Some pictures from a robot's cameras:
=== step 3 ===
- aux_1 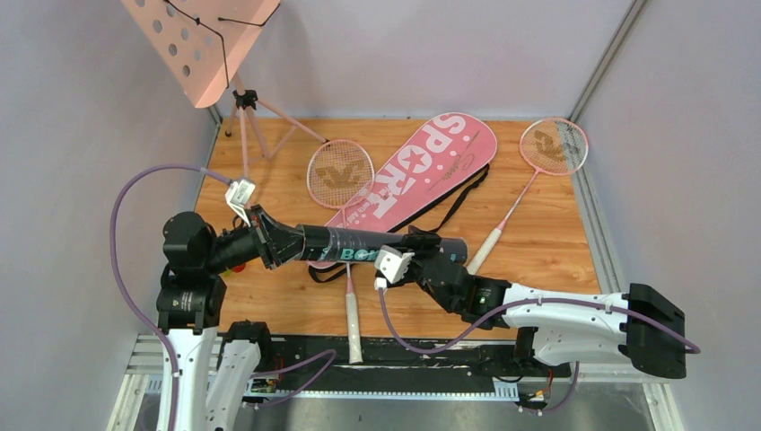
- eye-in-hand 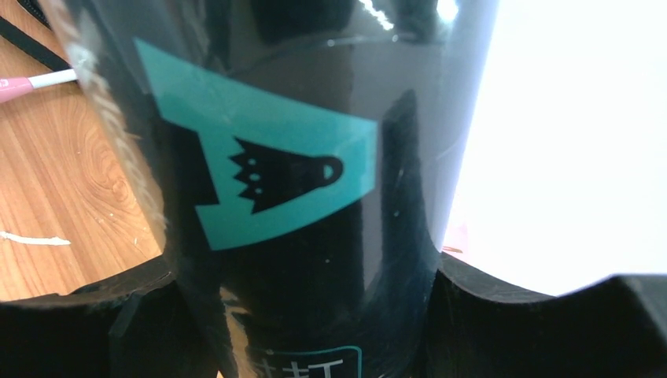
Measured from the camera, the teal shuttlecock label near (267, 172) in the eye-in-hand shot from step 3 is 4.9cm away.
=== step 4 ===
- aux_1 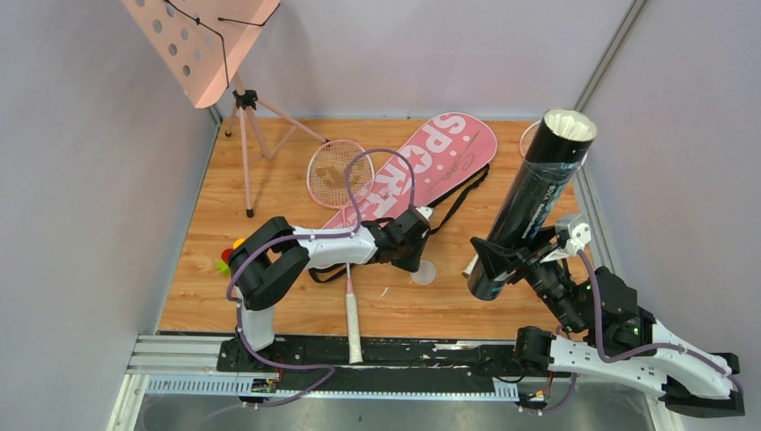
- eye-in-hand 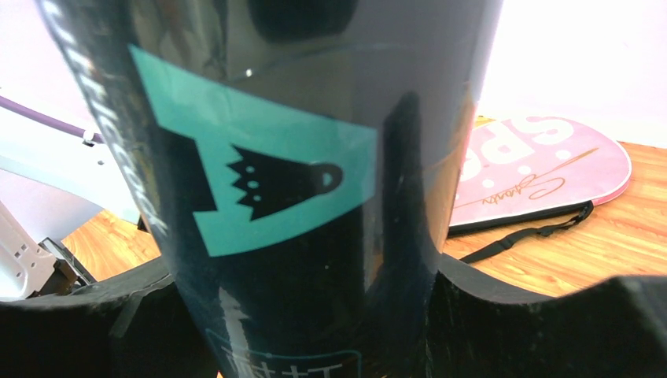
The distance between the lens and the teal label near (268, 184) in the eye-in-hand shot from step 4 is 5.3cm.
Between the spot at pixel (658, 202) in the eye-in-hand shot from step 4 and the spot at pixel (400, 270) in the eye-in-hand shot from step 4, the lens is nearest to the spot at pixel (400, 270) in the eye-in-hand shot from step 4.
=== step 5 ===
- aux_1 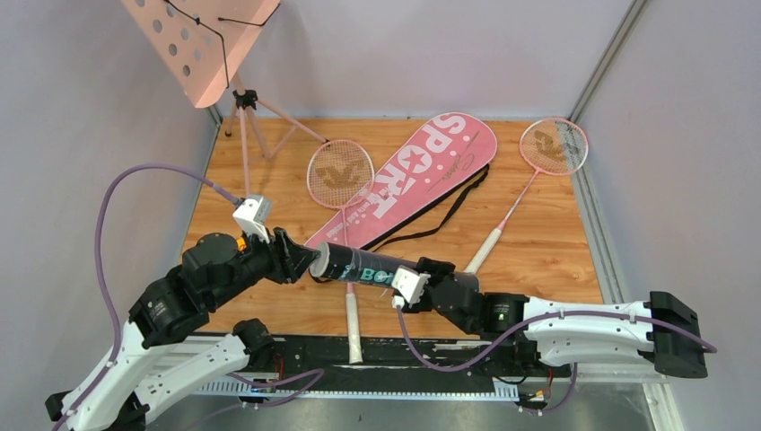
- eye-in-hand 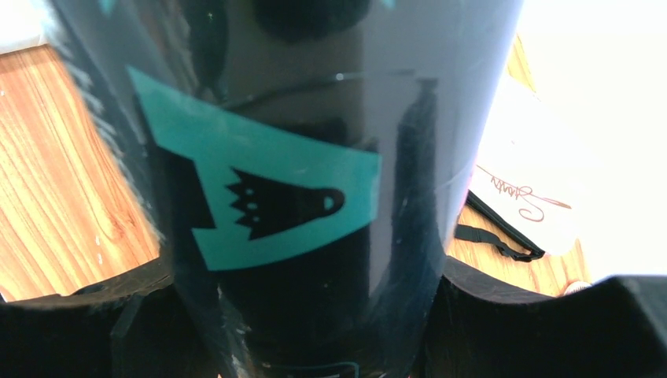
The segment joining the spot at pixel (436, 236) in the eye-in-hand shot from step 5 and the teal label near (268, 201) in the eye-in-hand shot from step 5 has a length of 3.6cm.
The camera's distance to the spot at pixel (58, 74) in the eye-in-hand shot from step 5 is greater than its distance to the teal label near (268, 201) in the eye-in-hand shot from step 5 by 14.6cm.
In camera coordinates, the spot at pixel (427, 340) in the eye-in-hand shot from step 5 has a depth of 8.9cm.
